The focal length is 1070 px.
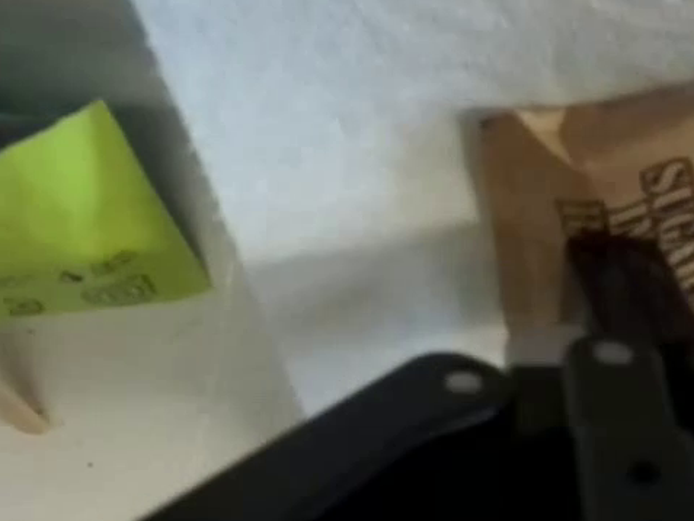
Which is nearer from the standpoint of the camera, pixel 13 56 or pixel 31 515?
pixel 13 56

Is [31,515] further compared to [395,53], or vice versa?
[31,515]

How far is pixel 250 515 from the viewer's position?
0.099 meters

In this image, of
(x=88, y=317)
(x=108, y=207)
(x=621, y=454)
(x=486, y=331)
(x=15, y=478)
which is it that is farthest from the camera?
(x=15, y=478)

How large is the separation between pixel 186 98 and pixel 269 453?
0.060 meters

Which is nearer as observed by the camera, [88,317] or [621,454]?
[621,454]

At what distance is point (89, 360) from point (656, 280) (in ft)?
0.366

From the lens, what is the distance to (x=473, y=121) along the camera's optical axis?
0.157 meters

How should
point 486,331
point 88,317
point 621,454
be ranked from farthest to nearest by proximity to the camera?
point 88,317 → point 486,331 → point 621,454

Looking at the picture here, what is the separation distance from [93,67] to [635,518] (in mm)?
109

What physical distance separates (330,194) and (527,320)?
0.041 meters

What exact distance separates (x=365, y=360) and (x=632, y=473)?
89 millimetres

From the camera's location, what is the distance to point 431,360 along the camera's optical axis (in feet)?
0.403

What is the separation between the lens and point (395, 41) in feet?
0.487

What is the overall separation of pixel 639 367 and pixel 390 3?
0.195 ft

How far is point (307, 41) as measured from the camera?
0.485 ft

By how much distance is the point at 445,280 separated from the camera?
17.3 cm

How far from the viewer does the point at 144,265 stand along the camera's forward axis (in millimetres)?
178

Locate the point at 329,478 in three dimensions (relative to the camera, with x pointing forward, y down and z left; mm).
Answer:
(104, 21, 2)

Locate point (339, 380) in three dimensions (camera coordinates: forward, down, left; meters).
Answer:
(0.185, 0.020, 0.001)

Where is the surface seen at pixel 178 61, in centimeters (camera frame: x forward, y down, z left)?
(14.7, -2.7, 2.3)

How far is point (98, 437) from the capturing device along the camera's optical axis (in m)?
0.225

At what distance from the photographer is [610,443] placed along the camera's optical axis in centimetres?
10.2
